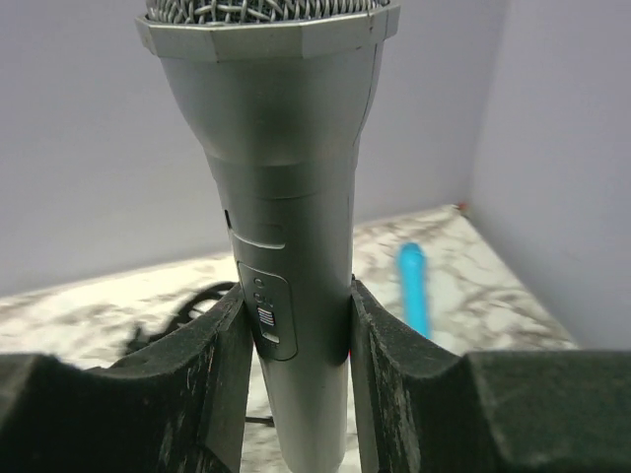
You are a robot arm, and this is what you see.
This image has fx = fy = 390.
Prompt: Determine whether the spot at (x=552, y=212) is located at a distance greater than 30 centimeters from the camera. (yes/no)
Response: yes

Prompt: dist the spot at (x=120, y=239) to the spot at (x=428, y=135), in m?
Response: 0.582 meters

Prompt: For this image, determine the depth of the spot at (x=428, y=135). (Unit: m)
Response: 0.695 meters

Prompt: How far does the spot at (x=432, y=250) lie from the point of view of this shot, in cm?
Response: 70.8 centimeters

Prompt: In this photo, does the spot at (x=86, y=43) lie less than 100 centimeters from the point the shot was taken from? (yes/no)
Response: yes

